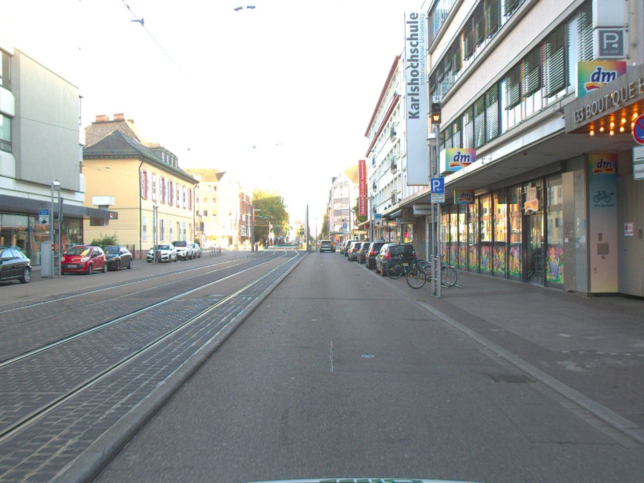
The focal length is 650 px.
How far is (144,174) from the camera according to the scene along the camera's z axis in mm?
61270

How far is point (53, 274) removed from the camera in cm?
3116

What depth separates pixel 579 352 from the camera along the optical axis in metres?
9.01

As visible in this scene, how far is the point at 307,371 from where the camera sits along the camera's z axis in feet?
25.6

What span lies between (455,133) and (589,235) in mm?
16431

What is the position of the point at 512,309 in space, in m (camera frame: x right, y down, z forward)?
(4.28, 1.46, 14.53)

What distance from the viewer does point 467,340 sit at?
10682 millimetres

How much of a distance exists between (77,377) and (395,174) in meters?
52.4

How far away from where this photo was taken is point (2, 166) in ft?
112

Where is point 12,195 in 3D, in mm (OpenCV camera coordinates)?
(-16675, -2345, 35438)

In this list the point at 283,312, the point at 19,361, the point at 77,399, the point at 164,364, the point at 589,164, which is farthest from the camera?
the point at 589,164

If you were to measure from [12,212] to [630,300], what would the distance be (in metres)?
31.3

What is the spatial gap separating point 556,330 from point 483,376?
156 inches

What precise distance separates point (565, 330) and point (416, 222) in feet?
109

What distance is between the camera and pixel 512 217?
2299 centimetres

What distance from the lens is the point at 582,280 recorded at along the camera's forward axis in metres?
16.7

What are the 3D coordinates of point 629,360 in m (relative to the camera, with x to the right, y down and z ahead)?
(4.00, 1.47, 8.37)

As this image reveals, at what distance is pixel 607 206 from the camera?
639 inches

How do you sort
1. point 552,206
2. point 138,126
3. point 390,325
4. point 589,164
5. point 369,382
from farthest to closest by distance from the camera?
point 138,126 → point 552,206 → point 589,164 → point 390,325 → point 369,382

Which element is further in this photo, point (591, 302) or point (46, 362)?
point (591, 302)

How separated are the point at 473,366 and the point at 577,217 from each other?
10039 millimetres

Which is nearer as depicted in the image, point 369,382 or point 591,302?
point 369,382

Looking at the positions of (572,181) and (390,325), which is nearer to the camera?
(390,325)
